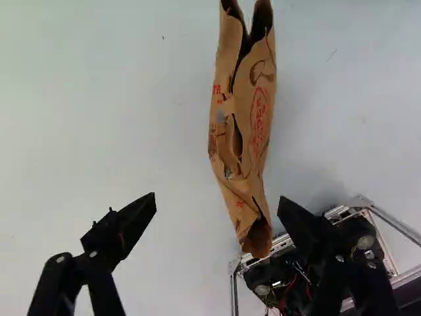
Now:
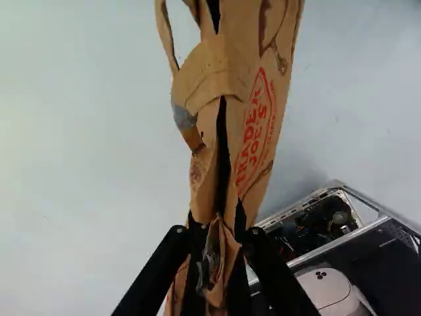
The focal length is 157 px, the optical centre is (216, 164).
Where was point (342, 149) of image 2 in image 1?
[367, 158]
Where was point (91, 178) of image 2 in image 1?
[60, 192]
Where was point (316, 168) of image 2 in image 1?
[334, 180]
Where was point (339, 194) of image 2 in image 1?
[364, 214]
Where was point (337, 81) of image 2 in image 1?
[368, 73]
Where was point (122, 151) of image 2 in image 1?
[95, 161]
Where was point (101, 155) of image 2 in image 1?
[69, 165]
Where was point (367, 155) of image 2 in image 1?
[394, 163]
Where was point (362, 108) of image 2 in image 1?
[395, 109]
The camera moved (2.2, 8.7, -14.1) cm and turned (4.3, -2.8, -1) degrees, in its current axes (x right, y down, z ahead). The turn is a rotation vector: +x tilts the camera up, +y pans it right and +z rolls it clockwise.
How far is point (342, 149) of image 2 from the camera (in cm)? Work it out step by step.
In image 1: (367, 158)
Lens distortion: small
Corrected for the turn = (367, 158) rotated by (-4.3, 2.8, 1) degrees = (383, 173)
Shift in x = 383 − 342 = 41 px
Pixels from centre = 383 − 216 = 167 px
Depth = (focal length × move right − pixels from centre × move ahead) ÷ shift = (157 × 2.2 − 167 × (-14.1)) ÷ 41 = (345.4 − (-2354.7)) ÷ 41 = 2700.1 ÷ 41 = 65.9 cm
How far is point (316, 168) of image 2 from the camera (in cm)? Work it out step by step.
In image 1: (334, 180)
Lens distortion: small
Corrected for the turn = (334, 180) rotated by (-4.3, 2.8, 1) degrees = (348, 195)
Shift in x = 348 − 316 = 32 px
Pixels from centre = 348 − 216 = 132 px
Depth = (focal length × move right − pixels from centre × move ahead) ÷ shift = (157 × 2.2 − 132 × (-14.1)) ÷ 32 = (345.4 − (-1861.2)) ÷ 32 = 2206.6 ÷ 32 = 69.0 cm
